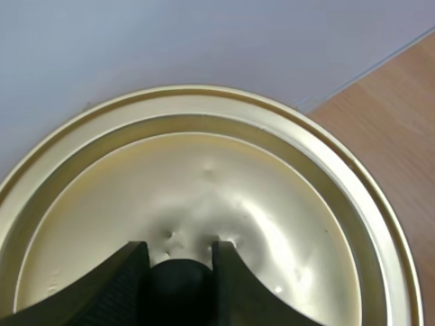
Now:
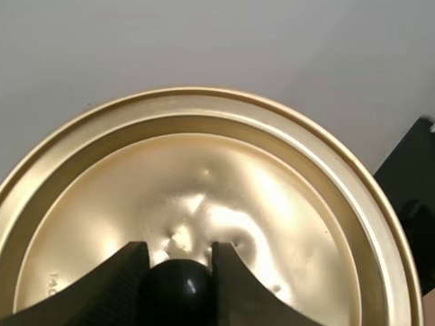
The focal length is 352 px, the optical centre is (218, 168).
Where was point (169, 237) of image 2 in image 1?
moved
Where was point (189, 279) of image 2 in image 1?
moved
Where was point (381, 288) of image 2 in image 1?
moved
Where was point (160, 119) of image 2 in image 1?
moved
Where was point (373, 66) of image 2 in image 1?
out of view
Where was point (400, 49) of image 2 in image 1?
out of view
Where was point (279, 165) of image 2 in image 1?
moved
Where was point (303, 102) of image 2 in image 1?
out of view
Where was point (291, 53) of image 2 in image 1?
out of view
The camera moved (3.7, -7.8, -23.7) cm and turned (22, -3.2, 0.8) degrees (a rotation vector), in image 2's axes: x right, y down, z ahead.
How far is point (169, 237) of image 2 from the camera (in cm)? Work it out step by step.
In image 1: it moved, so can't triangulate
Estimated depth ≈ 13.8 cm
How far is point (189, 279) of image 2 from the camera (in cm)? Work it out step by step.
In image 1: it moved, so can't triangulate
Estimated depth ≈ 11.3 cm
